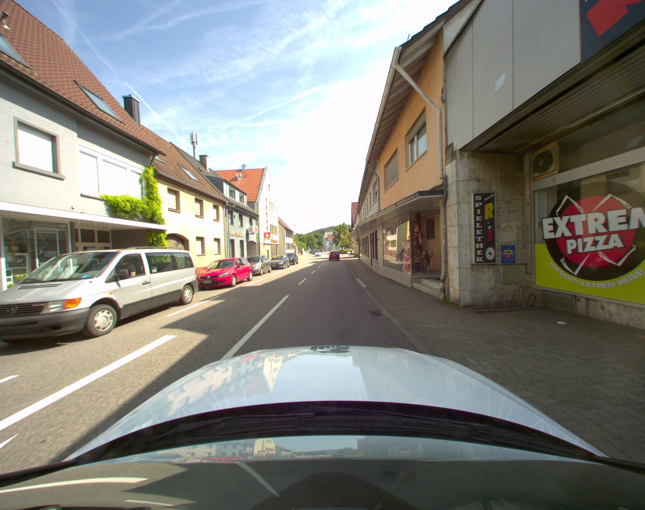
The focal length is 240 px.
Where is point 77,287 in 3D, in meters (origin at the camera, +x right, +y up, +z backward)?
(-4.81, -0.63, -4.86)

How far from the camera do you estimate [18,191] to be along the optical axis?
7.36 metres

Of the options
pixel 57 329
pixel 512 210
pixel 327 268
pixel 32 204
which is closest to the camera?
pixel 57 329

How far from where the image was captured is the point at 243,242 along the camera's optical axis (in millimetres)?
25510

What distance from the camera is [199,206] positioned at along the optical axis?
17.6 metres

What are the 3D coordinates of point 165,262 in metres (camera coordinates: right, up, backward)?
(-5.10, -0.24, -7.98)

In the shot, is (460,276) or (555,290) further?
(460,276)

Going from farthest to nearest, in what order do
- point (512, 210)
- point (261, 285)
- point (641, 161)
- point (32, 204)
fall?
point (261, 285), point (32, 204), point (512, 210), point (641, 161)

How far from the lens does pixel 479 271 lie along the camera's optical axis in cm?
612

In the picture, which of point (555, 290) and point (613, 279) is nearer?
point (613, 279)

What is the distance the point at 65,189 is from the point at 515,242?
14.2m

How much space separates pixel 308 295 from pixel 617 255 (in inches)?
288

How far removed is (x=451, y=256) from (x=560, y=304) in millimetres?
2214

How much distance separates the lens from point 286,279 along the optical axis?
13.9m

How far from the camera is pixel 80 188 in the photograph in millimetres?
9177

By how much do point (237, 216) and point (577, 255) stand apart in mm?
23706

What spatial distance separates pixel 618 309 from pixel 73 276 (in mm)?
9916

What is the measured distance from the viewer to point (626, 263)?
11.9 ft

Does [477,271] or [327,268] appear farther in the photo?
[327,268]

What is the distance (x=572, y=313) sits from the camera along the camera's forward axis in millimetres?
4392

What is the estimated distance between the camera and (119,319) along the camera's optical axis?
17.9 ft

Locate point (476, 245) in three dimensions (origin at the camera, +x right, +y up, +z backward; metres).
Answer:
(3.80, 0.23, -5.92)

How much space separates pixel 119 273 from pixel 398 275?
9.24 m
